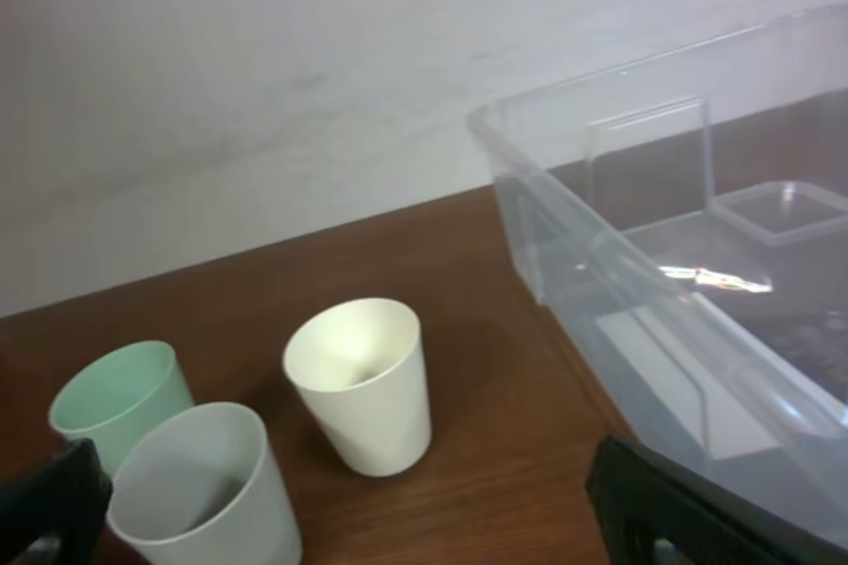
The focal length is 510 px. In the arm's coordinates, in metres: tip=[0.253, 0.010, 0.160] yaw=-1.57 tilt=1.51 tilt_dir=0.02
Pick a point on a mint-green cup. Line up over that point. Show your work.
Mint-green cup: at (91, 407)
Spot straight below the gripper: below the image
Offset right in the image ≈ -0.203 m
Offset up in the image ≈ 0.179 m
Image right, in the arm's axes = (cos(yaw), sin(yaw)) = (cos(-1.57), sin(-1.57)) = (0.001, -1.000)
Image up, in the arm's axes = (-sin(yaw), cos(yaw)) = (1.000, 0.001)
Move = offset right · image right + offset up · image up = -0.203 · (0.001, -1.000) + 0.179 · (1.000, 0.001) = (0.179, 0.203) m
New position = tip + move = (0.253, 0.010) + (0.179, 0.203) = (0.432, 0.213) m
Distance to move = √(0.179² + 0.203²) = 0.271 m
Lined up before moving (within 0.02 m)? 0.271 ≥ 0.02, so no
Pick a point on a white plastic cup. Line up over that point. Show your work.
White plastic cup: at (354, 360)
Spot straight below the gripper: below the image
Offset right in the image ≈ -0.032 m
Offset up in the image ≈ 0.192 m
Image right, in the arm's axes = (cos(yaw), sin(yaw)) = (cos(-1.57), sin(-1.57)) = (0.001, -1.000)
Image up, in the arm's axes = (-sin(yaw), cos(yaw)) = (1.000, 0.001)
Move = offset right · image right + offset up · image up = -0.032 · (0.001, -1.000) + 0.192 · (1.000, 0.001) = (0.192, 0.032) m
New position = tip + move = (0.253, 0.010) + (0.192, 0.032) = (0.445, 0.042) m
Distance to move = √(0.192² + 0.032²) = 0.195 m
Lined up before moving (within 0.02 m)? 0.195 ≥ 0.02, so no
